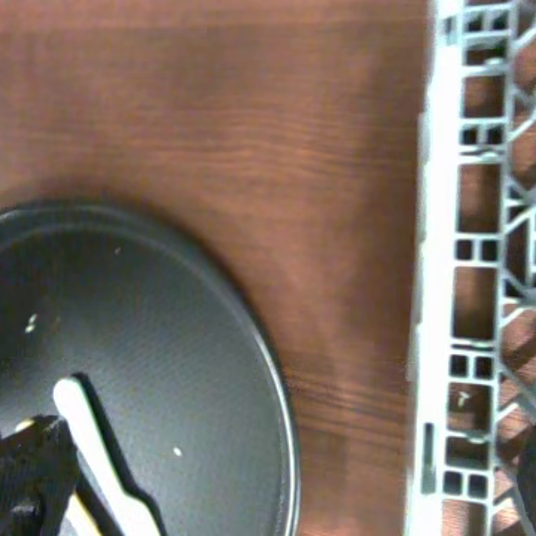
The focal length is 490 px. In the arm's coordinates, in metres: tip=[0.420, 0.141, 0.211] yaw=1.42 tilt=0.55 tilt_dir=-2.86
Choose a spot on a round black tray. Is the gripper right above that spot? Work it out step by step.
Round black tray: pixel (69, 289)
Where the gripper would land: (385, 344)
Offset right in the image ≈ -0.235 m
Offset up in the image ≈ 0.033 m
Image right, in the arm's axes = (cos(yaw), sin(yaw)) = (cos(1.42), sin(1.42)) = (0.150, 0.989)
Image up, in the arm's axes = (-sin(yaw), cos(yaw)) = (-0.989, 0.150)
Move = offset right × image right + offset up × image up = -0.235 × (0.150, 0.989) + 0.033 × (-0.989, 0.150) = (-0.068, -0.227) m
Goal = tip + move = (0.420, 0.141) + (-0.068, -0.227) = (0.352, -0.086) m
Length of the move = √((-0.068)² + (-0.227)²) = 0.237 m
Lined up (within 0.02 m)? 0.237 ≥ 0.02, so no
